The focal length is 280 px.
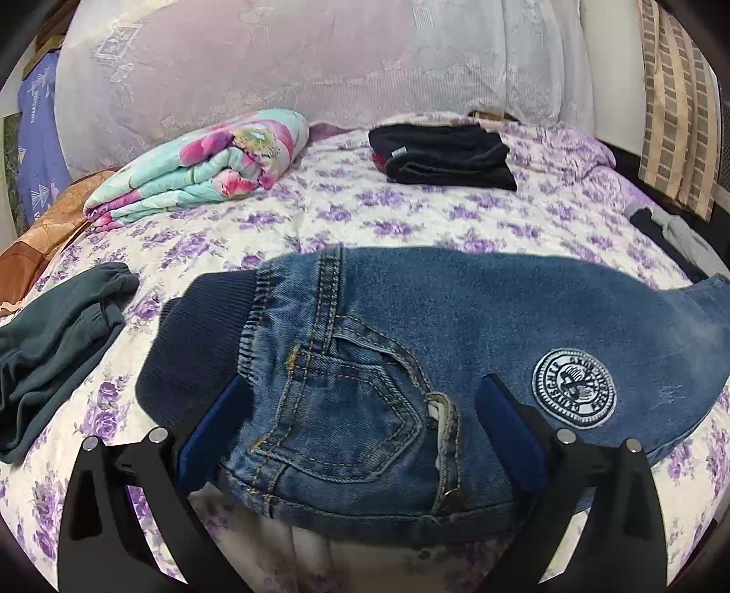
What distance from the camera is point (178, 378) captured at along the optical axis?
0.295 ft

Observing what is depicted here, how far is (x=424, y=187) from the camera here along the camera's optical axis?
41.1 cm

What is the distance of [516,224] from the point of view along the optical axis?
30.1 cm

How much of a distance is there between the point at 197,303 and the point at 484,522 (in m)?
0.14

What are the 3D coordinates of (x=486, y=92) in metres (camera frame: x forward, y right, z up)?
(0.581, 0.356, 0.594)

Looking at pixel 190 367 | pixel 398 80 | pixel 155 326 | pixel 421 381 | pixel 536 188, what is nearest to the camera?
pixel 190 367

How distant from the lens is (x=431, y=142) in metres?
0.45

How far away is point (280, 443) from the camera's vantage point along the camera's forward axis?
8.8 centimetres

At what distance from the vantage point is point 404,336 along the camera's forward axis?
0.12m

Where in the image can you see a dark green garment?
(55, 347)

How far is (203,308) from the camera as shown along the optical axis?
4.16 inches

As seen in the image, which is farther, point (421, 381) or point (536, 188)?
point (536, 188)

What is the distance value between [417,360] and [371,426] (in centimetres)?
3.6

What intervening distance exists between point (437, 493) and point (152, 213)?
0.52 metres

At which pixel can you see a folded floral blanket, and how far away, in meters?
[205,169], 0.350 meters

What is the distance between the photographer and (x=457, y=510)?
0.07 m

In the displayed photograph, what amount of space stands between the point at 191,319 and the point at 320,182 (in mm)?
385

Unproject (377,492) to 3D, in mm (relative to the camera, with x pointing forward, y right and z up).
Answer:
(77, 5, -64)

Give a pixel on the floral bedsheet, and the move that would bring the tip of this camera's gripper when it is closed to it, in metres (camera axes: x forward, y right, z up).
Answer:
[347, 219], offset (0.182, -0.017, 0.127)

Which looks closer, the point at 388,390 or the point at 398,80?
the point at 388,390
